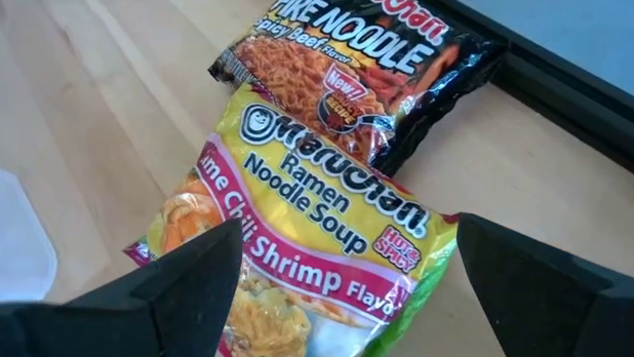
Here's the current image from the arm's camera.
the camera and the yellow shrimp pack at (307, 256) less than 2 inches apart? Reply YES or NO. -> NO
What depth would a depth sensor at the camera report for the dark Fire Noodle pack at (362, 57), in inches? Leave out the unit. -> 7.1
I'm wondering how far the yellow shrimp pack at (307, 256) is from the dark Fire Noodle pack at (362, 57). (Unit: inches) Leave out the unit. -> 4.3
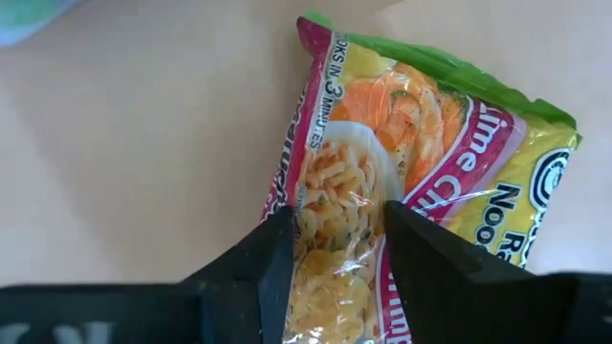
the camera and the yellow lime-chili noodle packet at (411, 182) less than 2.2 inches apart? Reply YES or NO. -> NO
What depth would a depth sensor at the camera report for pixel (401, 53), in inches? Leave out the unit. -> 4.1
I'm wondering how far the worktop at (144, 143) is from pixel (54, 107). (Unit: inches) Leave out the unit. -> 1.2
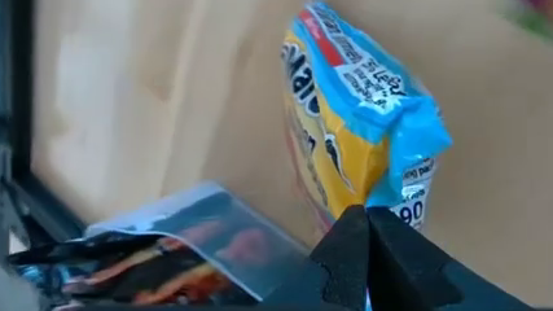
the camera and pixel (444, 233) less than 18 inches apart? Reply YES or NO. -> YES
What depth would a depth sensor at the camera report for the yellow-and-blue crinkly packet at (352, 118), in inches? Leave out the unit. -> 4.9
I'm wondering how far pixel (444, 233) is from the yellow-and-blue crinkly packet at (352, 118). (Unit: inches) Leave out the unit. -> 4.5
